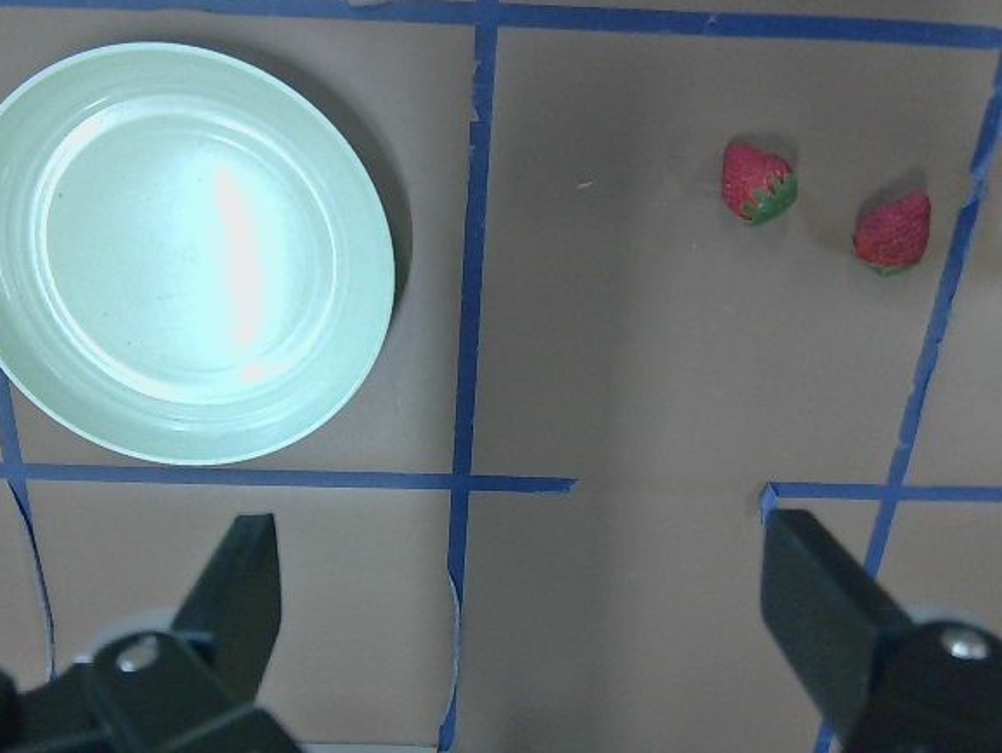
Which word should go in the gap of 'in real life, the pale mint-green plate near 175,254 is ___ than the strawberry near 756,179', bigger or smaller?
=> Bigger.
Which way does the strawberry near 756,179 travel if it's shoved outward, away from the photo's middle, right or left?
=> Right.
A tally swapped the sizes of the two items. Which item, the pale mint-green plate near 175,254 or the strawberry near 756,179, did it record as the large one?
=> The strawberry.
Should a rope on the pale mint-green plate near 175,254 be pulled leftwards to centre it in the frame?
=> No.
